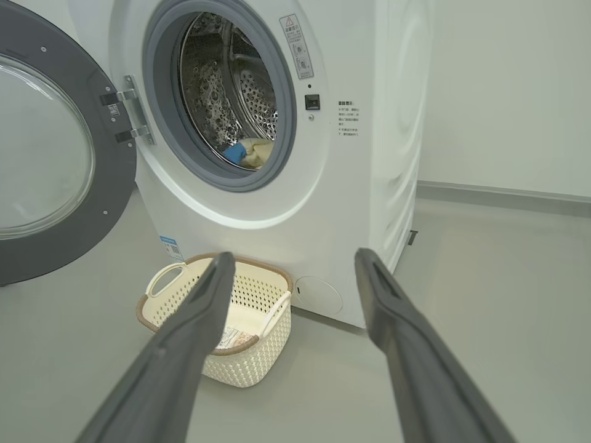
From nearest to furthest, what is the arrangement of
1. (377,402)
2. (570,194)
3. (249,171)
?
(377,402), (249,171), (570,194)

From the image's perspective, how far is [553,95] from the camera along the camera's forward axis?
0.796m

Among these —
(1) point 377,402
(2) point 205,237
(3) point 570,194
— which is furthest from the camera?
(3) point 570,194

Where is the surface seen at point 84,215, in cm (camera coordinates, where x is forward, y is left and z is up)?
(58.6, 41.1, 1.1)

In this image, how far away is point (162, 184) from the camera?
2.313ft

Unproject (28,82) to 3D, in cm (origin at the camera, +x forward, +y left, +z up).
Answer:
(45.6, 41.8, 21.8)

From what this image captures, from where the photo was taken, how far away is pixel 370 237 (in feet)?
1.636

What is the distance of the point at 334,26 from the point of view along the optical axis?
1.184 ft

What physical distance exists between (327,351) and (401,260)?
355 millimetres

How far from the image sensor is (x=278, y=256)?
635 mm

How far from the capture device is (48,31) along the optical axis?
1.522 feet

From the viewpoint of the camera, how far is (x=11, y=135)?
0.464 metres

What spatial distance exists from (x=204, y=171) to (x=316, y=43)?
352 millimetres

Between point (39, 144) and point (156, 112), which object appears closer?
point (39, 144)

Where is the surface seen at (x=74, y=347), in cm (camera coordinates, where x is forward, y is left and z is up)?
(70.9, 52.7, -30.2)

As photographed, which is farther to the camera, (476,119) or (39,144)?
(476,119)

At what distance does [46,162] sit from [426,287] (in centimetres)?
83.2

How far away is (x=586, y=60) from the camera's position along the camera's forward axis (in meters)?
0.728

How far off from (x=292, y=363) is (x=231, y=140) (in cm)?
51.9

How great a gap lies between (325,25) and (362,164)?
0.183 m

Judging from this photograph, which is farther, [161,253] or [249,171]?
[161,253]

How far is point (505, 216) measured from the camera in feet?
3.183

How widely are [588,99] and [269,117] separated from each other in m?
0.854
